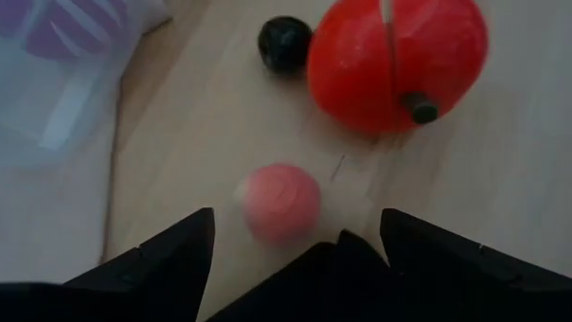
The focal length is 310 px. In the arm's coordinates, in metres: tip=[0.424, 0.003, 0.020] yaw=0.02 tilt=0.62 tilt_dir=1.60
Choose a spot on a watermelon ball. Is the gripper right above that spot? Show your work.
Watermelon ball: pixel (278, 192)
Spot straight below the gripper: (298, 227)
Offset right in the picture ~ -0.008 m
Offset up in the picture ~ 0.012 m
Picture right, in the arm's axes = (cos(yaw), sin(yaw)) = (cos(0.02), sin(0.02)) = (1.000, 0.020)
Picture up, in the arm's axes = (-sin(yaw), cos(yaw)) = (-0.020, 1.000)
Move = offset right * picture right + offset up * picture up = -0.008 * (1.000, 0.020) + 0.012 * (-0.020, 1.000) = (-0.008, 0.012) m
Goal = tip + move = (0.424, 0.003) + (-0.008, 0.012) = (0.416, 0.015) m
Distance to move = sqrt((-0.008)**2 + 0.012**2) = 0.014 m
Lined up (within 0.02 m)? 0.014 < 0.02, so yes
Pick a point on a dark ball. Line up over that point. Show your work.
Dark ball: pixel (284, 36)
Spot straight below the gripper: (298, 227)
Offset right in the picture ~ -0.004 m
Offset up in the picture ~ 0.079 m
Picture right, in the arm's axes = (cos(yaw), sin(yaw)) = (cos(0.02), sin(0.02)) = (1.000, 0.020)
Picture up, in the arm's axes = (-sin(yaw), cos(yaw)) = (-0.020, 1.000)
Move = offset right * picture right + offset up * picture up = -0.004 * (1.000, 0.020) + 0.079 * (-0.020, 1.000) = (-0.006, 0.079) m
Goal = tip + move = (0.424, 0.003) + (-0.006, 0.079) = (0.418, 0.082) m
Distance to move = sqrt((-0.006)**2 + 0.079**2) = 0.079 m
Lined up before the move (within 0.02 m)? 0.079 >= 0.02, so no
